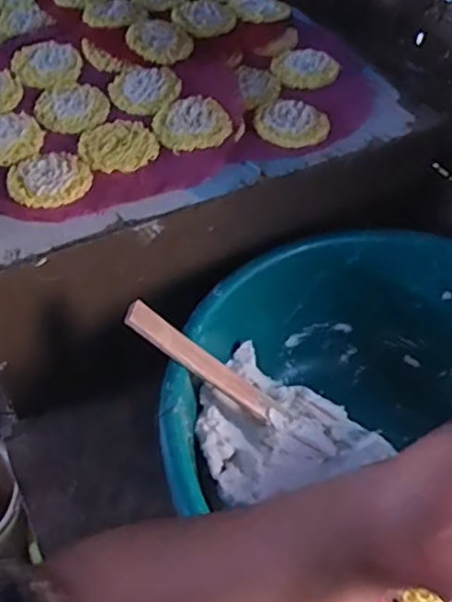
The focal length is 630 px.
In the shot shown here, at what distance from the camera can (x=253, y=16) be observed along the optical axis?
0.80 m

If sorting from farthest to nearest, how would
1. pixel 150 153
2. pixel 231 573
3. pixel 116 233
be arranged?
pixel 150 153 > pixel 116 233 > pixel 231 573

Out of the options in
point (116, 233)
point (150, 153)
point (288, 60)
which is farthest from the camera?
point (288, 60)

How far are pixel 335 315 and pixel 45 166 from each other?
366 millimetres

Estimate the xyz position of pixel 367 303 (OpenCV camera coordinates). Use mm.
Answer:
(163, 3, 734)

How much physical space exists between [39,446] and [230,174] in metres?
0.36

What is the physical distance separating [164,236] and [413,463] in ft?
1.19

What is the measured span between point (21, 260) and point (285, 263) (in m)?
0.27

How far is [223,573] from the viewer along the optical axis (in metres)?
0.30

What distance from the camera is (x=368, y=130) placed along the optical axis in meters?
0.66

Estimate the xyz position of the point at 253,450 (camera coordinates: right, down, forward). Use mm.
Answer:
(26, 145, 613)

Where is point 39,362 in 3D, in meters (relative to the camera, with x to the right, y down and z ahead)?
(-0.197, 0.065, 0.655)

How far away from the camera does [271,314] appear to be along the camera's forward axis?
2.258 ft

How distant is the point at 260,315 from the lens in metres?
0.68

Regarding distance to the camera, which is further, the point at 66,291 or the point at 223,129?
the point at 223,129

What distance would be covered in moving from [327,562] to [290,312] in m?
0.43

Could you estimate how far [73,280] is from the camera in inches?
22.33

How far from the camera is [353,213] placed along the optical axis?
2.315ft

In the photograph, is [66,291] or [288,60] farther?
[288,60]

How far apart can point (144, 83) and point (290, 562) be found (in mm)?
539

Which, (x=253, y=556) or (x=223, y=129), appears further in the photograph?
(x=223, y=129)

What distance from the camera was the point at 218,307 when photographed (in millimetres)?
618

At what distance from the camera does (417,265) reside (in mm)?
692
